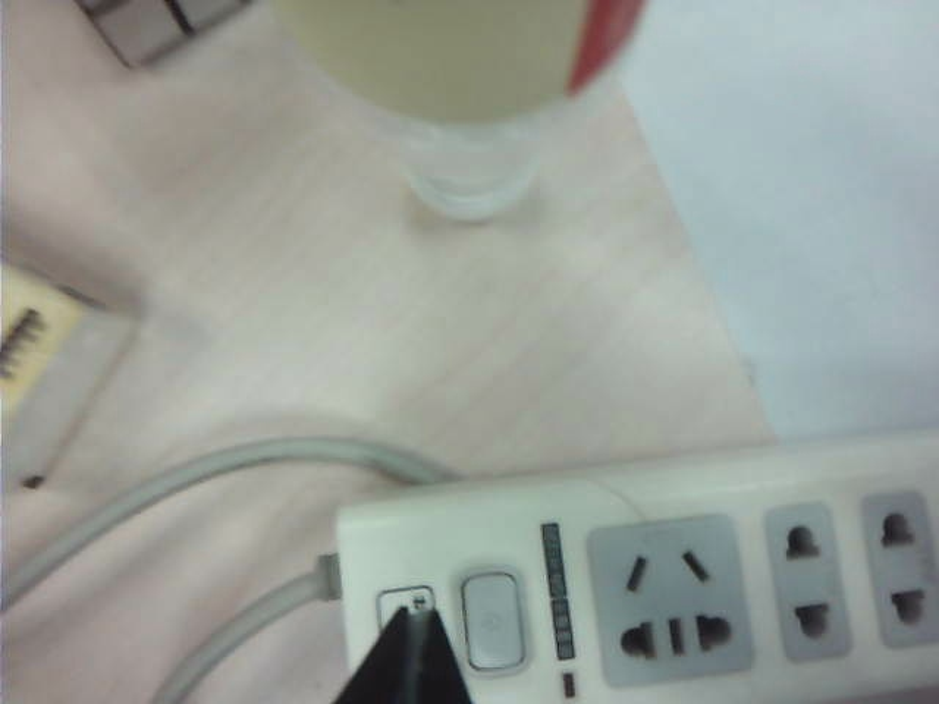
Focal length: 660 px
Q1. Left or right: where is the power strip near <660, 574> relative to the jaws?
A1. right

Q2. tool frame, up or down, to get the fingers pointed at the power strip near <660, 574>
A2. down

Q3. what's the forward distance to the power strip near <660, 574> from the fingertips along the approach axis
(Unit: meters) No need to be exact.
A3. 0.04

